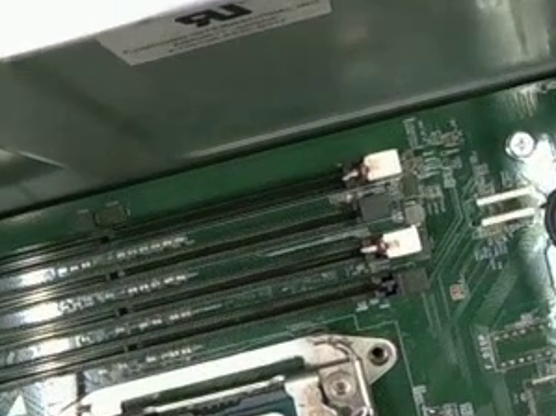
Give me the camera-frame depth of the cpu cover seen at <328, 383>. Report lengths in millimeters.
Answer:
Approx. 195 millimeters.
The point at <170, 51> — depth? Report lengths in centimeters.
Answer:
Approx. 10.7 centimeters.
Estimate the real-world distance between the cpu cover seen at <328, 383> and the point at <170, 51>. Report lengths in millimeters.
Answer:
Approx. 116 millimeters.
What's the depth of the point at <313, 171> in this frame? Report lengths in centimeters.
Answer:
Approx. 20.4 centimeters.
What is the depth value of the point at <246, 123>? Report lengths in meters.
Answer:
Approx. 0.177 meters.
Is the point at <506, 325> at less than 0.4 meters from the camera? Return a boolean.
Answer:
True
